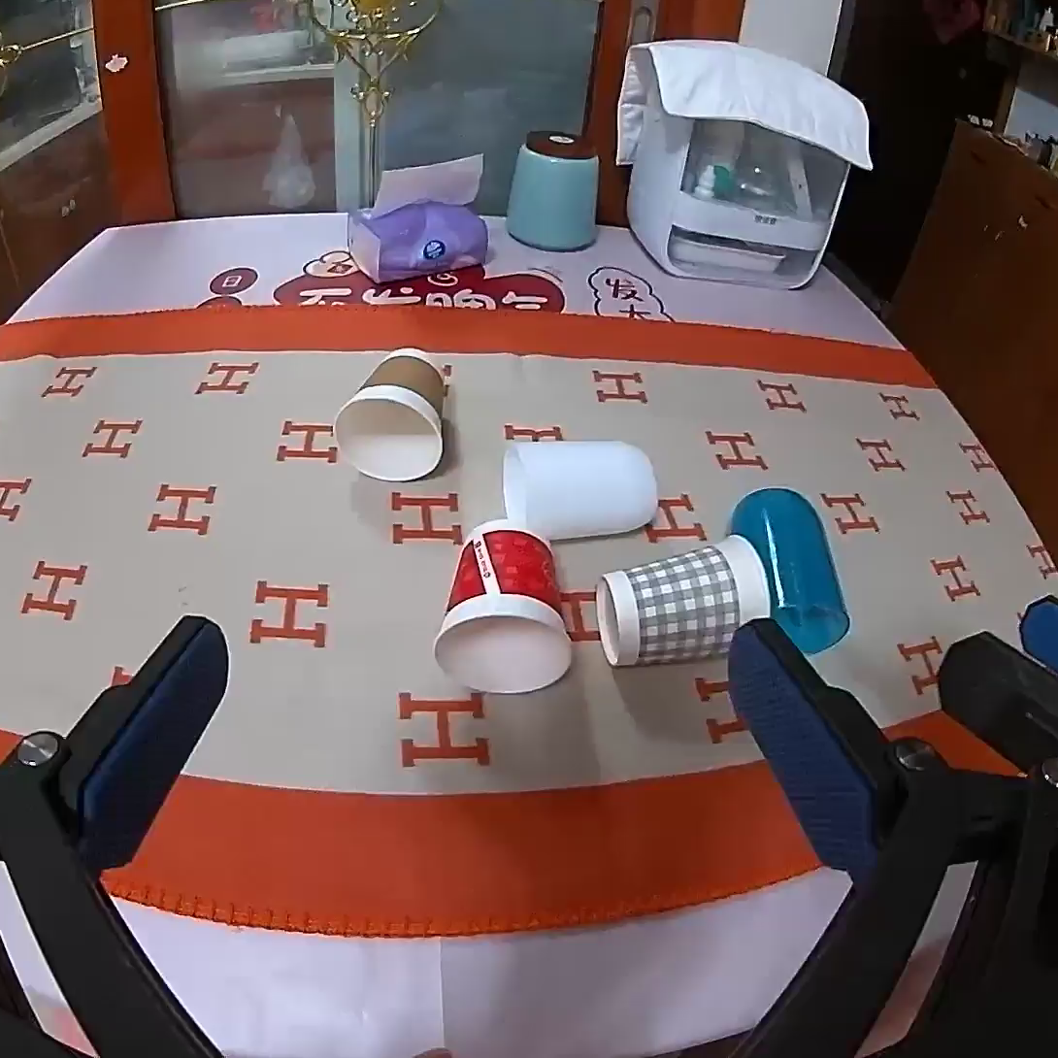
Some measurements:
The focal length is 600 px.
Keeping the brown paper cup near <389, 424> visible while masking the blue translucent cup near <777, 521>, from which side of the image should a card slide in: right or left? Answer: right
To keep a tool well away from the brown paper cup near <389, 424>, on which side of the blue translucent cup near <777, 521> should it wait, right or left in the image? Answer: right
